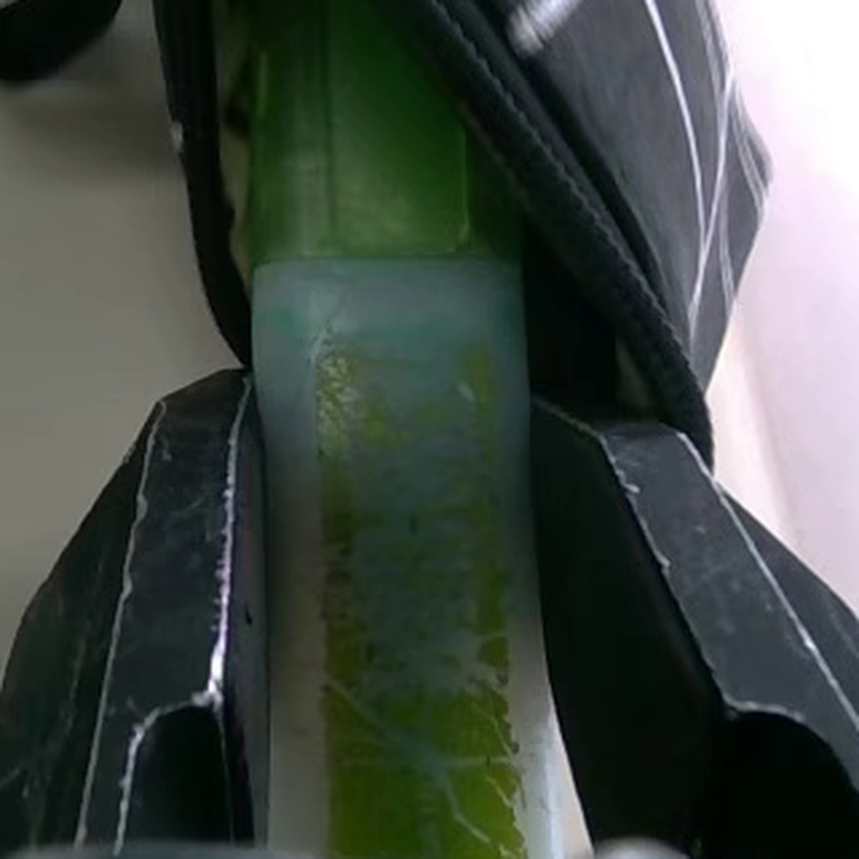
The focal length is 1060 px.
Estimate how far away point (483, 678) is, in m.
0.084
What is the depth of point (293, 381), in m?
0.087
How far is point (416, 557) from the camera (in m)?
0.084
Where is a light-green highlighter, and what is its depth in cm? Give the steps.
Position in the image: (370, 185)
Edges: (267, 440), (529, 426)
Size in pixels = √((529 − 267)² + (440 − 426)²) = 262 px
True size ≈ 2.2 cm
Distance from the camera = focal length × true size ÷ size in pixels = 1060 × 2.2 ÷ 262 = 8.9 cm
